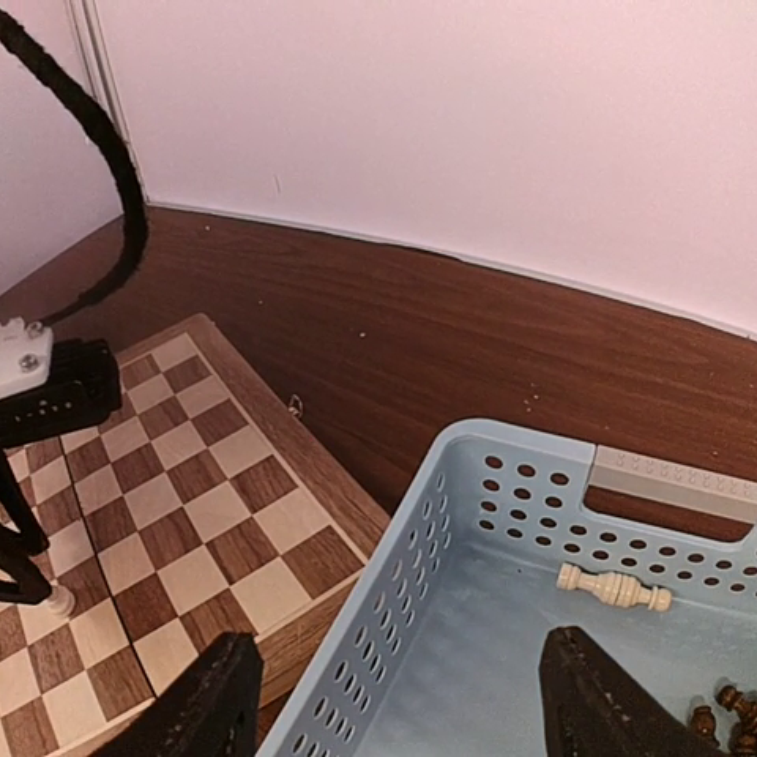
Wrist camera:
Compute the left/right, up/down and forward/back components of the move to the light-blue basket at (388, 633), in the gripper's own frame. Left: 0.3 centimeters, down: 9.1 centimeters, forward: 8.0 centimeters
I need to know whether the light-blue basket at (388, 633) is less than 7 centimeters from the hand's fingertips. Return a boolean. False
